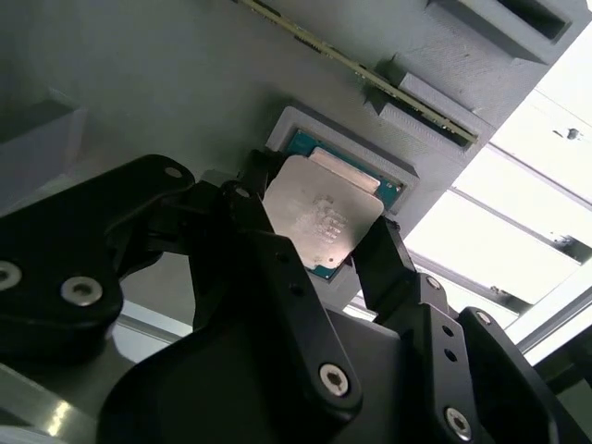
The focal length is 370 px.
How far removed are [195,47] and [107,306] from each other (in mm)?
102

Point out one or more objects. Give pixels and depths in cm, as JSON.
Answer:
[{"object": "cpu", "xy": [319, 217], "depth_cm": 14.1}]

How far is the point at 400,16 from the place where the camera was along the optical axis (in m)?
0.120

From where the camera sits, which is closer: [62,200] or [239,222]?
[62,200]

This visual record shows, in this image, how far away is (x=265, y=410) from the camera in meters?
0.061

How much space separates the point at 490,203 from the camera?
0.533 feet

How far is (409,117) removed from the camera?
0.114 m

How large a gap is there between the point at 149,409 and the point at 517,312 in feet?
0.661

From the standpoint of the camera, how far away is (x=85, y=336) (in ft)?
0.186

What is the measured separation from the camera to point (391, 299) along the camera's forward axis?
12.0 cm

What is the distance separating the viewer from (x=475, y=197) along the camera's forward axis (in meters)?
0.161

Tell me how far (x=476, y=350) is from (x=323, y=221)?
67 millimetres

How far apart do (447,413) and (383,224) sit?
0.082 metres

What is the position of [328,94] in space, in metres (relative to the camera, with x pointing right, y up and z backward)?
(0.013, 0.046, -0.134)

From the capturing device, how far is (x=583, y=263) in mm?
176

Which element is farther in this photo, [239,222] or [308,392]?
[239,222]

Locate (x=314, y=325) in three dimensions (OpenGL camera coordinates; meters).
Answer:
(0.004, -0.021, -0.072)

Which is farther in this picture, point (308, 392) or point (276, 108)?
point (276, 108)
